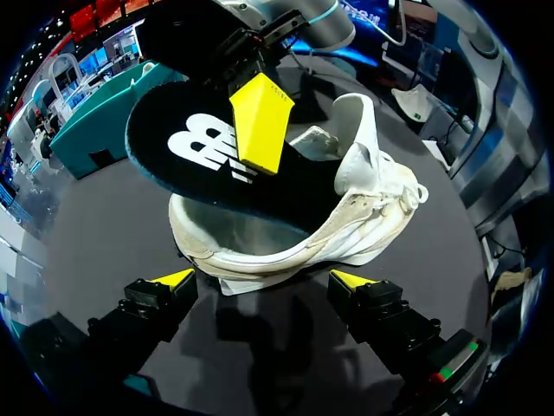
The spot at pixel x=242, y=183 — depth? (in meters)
Roughly 0.073 m.
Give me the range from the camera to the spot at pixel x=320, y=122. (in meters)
It's roughly 0.328 m from the lens.
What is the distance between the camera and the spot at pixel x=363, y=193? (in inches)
The depth is 4.2 in.
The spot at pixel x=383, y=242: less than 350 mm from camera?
Yes.
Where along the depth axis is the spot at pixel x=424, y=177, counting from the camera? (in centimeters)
Depth: 26.3 cm.
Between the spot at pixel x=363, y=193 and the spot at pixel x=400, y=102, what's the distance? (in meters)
Looks like 1.999 m.
